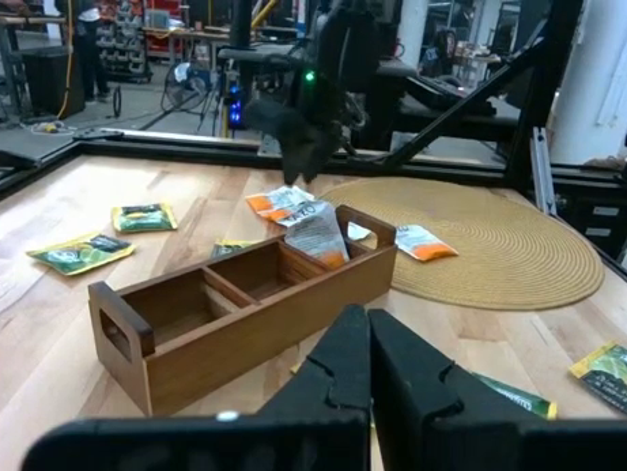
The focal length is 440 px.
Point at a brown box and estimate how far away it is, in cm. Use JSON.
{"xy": [248, 306], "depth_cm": 29.5}
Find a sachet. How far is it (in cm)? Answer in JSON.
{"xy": [321, 232], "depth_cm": 39.0}
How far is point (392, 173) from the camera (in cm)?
76.0
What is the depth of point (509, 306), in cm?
41.5
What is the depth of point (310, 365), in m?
0.074
